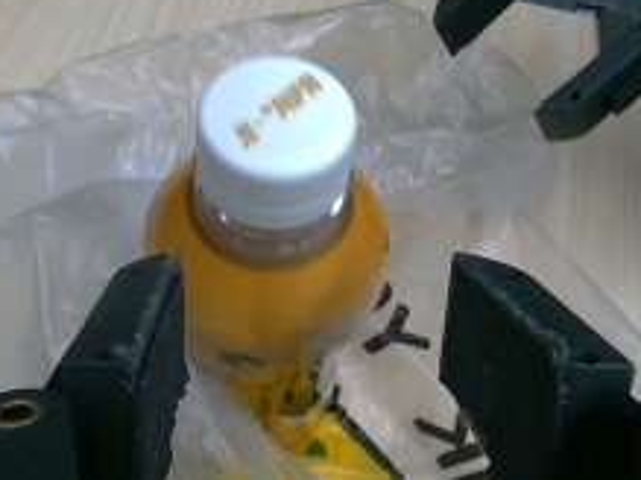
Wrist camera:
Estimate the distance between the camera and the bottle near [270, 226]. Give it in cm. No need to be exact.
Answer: 12 cm.
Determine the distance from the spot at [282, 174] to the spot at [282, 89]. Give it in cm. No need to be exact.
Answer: 2 cm.
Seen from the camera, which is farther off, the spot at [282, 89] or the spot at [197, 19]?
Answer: The spot at [197, 19].
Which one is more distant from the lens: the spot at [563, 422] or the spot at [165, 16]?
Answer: The spot at [165, 16].
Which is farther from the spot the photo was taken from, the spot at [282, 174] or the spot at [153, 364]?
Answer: The spot at [282, 174].
